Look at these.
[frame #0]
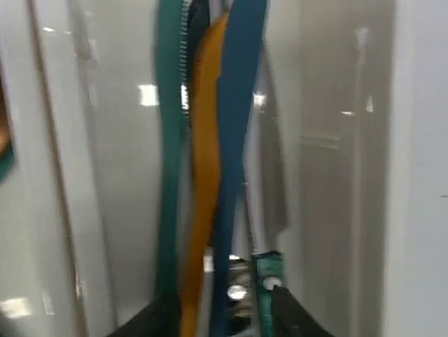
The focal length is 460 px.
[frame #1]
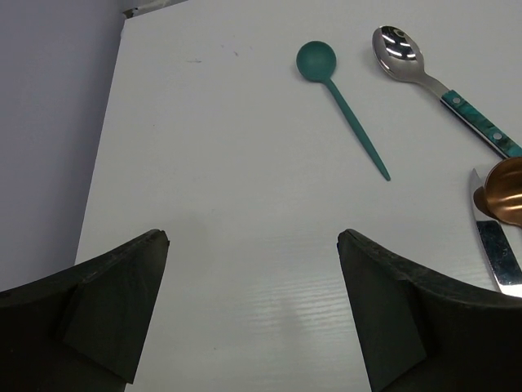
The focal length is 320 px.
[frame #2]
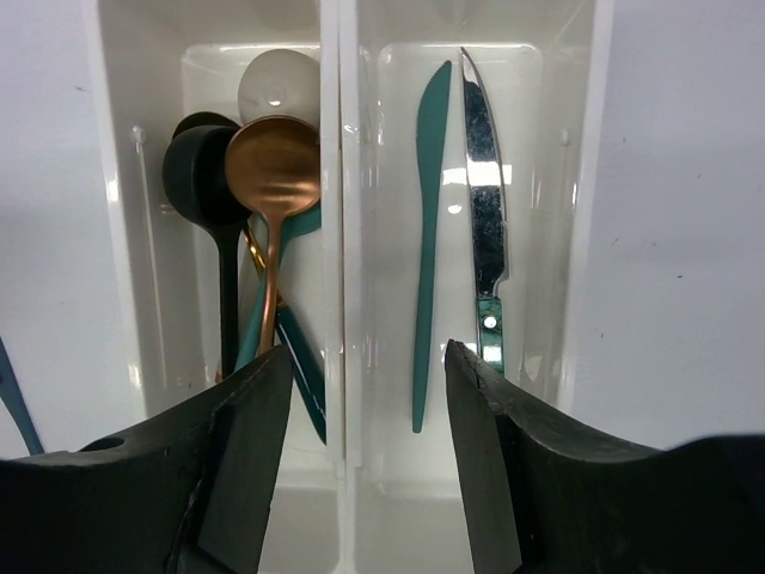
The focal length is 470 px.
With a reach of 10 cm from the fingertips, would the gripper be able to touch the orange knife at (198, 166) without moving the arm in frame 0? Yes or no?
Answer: yes
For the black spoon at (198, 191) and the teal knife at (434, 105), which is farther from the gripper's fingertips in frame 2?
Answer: teal knife
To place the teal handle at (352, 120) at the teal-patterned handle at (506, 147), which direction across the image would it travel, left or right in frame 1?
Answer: right
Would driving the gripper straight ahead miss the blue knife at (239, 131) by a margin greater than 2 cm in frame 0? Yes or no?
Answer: yes
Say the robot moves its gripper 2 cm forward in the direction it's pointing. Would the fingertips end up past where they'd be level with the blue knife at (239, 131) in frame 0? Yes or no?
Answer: no
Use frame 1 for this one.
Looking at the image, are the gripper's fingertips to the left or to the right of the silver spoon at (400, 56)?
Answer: left
